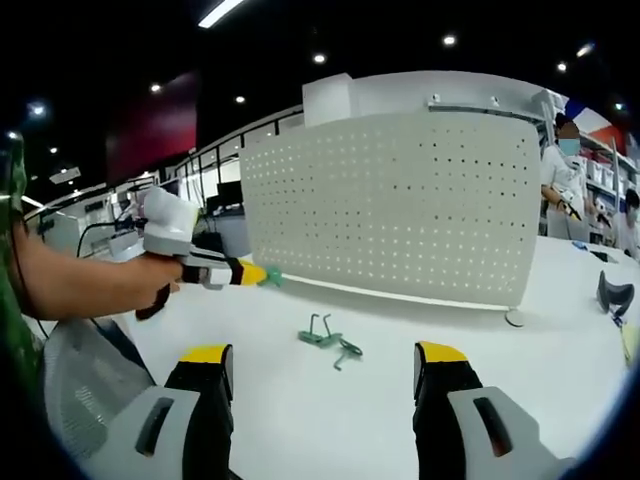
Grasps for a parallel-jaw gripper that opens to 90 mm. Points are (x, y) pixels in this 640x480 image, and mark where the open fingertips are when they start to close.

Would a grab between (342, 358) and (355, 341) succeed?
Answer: Yes

